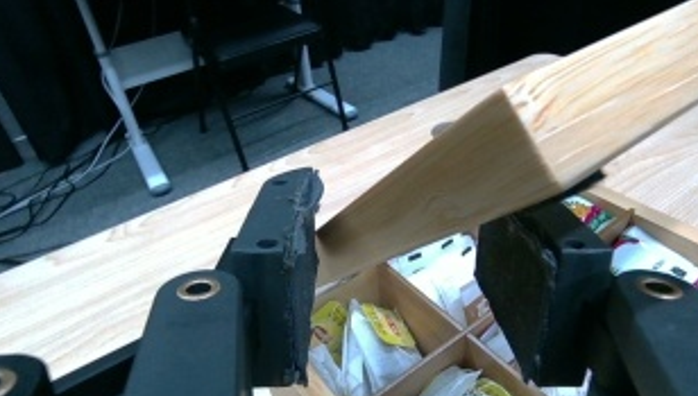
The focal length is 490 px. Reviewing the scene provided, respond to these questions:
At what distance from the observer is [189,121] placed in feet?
7.11

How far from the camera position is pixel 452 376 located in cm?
21.8

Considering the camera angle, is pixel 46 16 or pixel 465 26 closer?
pixel 465 26

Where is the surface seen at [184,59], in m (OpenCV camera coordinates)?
(-0.607, -0.510, 1.867)

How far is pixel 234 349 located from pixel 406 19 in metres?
3.06

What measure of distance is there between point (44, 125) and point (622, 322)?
2186 millimetres

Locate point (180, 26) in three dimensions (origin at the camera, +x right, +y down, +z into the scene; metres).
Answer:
(-0.692, -0.705, 2.076)

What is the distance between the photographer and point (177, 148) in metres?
1.99

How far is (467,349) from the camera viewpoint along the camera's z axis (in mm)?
227

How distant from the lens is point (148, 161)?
181.9 cm

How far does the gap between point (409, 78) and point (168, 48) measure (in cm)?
106.9

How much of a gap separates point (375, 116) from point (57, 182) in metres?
1.22

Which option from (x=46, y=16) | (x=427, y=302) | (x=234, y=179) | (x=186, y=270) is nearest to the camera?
(x=427, y=302)

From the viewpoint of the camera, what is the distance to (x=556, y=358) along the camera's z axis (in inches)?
3.25

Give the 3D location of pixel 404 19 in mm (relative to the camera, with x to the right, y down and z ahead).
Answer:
(328, -1047, 2928)

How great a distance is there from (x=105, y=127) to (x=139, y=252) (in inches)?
73.84

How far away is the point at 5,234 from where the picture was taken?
160.1cm

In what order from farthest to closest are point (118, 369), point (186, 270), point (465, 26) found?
point (465, 26) > point (186, 270) > point (118, 369)

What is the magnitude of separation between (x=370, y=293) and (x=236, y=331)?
0.699 ft

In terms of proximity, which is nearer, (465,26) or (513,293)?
(513,293)

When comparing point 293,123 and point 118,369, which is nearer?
point 118,369

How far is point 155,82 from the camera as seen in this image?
212.6 centimetres

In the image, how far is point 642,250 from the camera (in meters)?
0.27
